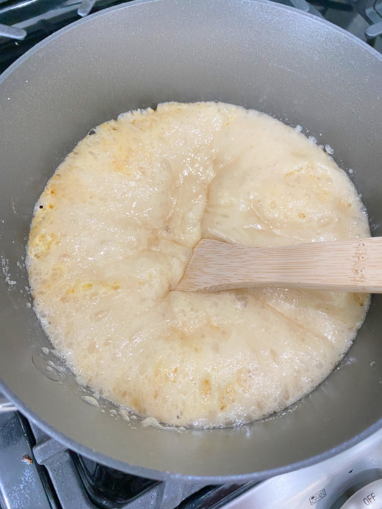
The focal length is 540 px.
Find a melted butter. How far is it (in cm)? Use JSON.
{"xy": [149, 250], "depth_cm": 33.6}
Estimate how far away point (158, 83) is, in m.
0.359
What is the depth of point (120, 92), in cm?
35.3
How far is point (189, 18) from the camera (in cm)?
33.3
